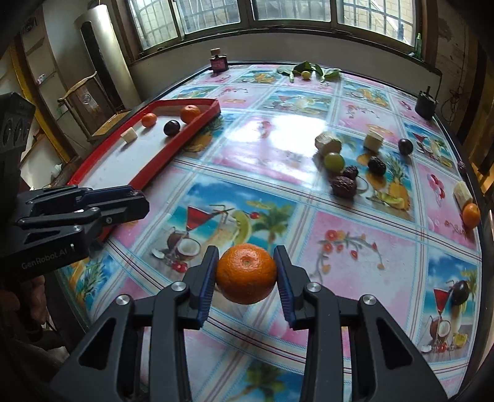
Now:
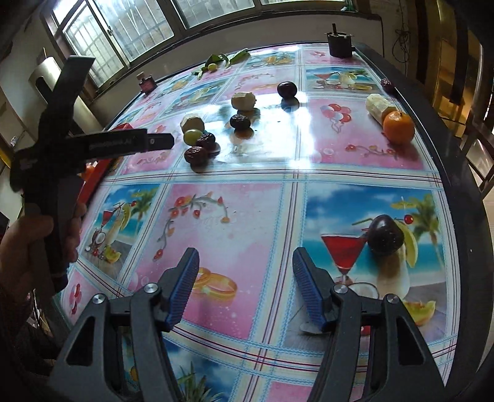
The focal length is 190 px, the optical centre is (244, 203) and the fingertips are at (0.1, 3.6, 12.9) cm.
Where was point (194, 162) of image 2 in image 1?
[344, 194]
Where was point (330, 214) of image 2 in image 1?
[438, 274]
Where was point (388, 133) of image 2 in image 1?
[465, 218]
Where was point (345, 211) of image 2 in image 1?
[444, 273]
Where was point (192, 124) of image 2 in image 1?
[333, 145]
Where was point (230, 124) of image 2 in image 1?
[368, 163]
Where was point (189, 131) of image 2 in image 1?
[334, 155]
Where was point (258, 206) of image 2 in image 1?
[402, 259]
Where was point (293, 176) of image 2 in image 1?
[421, 239]
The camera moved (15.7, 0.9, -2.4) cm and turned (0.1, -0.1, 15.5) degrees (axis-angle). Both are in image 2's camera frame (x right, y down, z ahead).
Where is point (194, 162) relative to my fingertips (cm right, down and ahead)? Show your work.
Match in image 1: (344, 194)
Lens distortion: too large to triangulate
Depth by eye ≈ 20.6 cm
Right of the camera ≈ -5.7 cm
Down from the camera ≈ -4.7 cm
Offset = (right, down, depth) − fingertips = (-5.7, -4.7, 20.6) − (0.1, 3.6, 12.9) = (-5.8, -8.3, 7.7) cm
Between the fingers? no
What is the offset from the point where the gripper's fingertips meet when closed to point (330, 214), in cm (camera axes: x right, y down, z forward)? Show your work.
Match in image 1: (438, 274)
Lens distortion: too large to triangulate
Depth by eye ≈ 13.5 cm
Right of the camera ≈ 6.5 cm
Down from the camera ≈ 0.8 cm
Offset = (right, down, depth) − fingertips = (6.5, 0.8, 13.5) − (0.1, 3.6, 12.9) = (6.4, -2.8, 0.6) cm
Between the fingers? no
